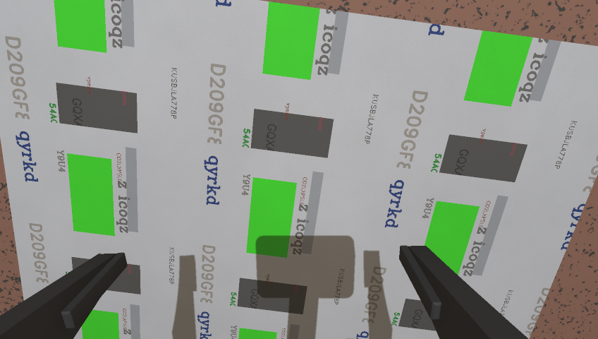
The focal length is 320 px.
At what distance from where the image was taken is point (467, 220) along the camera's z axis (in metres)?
0.165

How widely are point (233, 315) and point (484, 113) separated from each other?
6.77 inches

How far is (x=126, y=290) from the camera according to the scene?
0.183 m

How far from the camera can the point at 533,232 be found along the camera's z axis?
166 millimetres

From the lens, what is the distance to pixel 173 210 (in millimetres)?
168

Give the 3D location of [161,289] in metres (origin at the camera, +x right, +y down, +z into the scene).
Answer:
(-0.079, 0.069, 0.182)

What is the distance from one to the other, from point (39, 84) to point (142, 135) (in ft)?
0.171

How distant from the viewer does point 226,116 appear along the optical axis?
153 mm

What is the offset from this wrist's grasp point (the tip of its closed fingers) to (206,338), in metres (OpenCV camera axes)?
(-0.044, 0.074, 0.090)

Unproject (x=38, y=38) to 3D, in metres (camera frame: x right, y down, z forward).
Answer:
(-0.119, -0.060, 0.145)

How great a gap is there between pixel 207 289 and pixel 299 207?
0.073 meters

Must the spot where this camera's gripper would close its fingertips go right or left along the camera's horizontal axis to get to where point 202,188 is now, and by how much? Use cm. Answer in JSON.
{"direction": "left", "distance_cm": 3.8}

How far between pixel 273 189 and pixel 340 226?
1.61 inches

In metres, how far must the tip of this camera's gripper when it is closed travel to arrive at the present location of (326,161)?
0.070

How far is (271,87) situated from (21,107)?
122 millimetres

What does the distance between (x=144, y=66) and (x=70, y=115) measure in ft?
0.152

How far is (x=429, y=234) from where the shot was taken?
0.168 metres

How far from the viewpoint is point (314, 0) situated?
0.138 m

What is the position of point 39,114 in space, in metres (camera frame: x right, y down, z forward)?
(-0.127, -0.027, 0.155)

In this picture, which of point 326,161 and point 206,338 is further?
point 206,338

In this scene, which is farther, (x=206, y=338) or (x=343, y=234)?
(x=206, y=338)

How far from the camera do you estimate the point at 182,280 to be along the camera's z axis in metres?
0.180

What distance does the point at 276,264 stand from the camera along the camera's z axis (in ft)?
0.575

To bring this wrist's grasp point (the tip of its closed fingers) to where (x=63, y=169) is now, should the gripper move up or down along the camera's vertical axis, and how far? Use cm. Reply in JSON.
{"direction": "up", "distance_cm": 2.7}

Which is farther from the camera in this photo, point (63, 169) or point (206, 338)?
point (206, 338)
